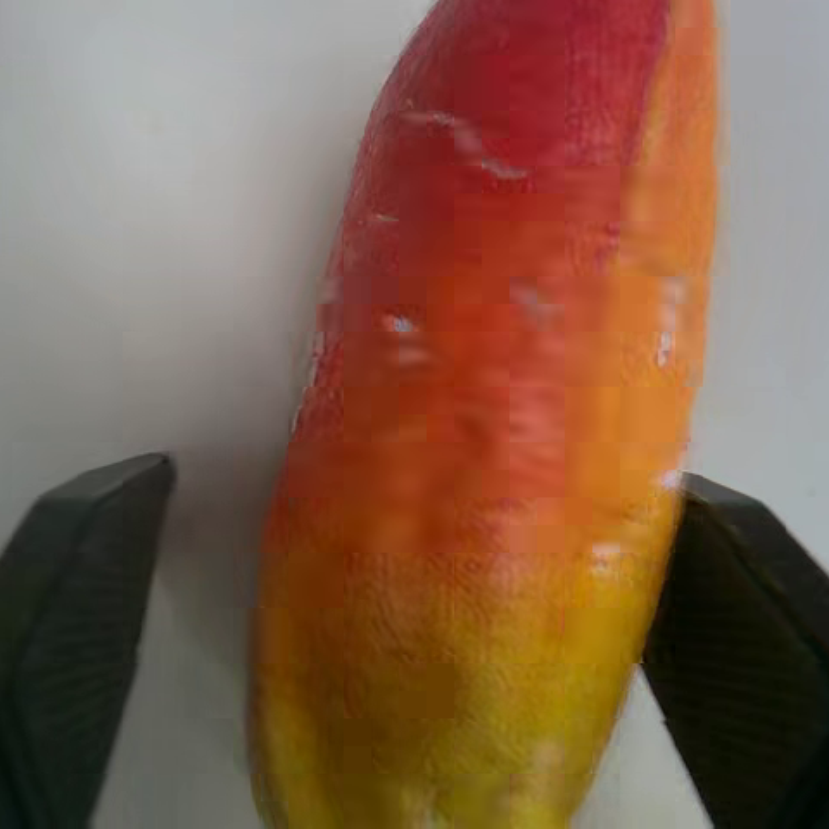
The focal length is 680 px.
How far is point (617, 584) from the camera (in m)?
0.065
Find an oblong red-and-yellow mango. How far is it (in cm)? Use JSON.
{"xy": [482, 451], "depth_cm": 6.1}
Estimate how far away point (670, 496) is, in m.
0.069
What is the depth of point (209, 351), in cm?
10.6
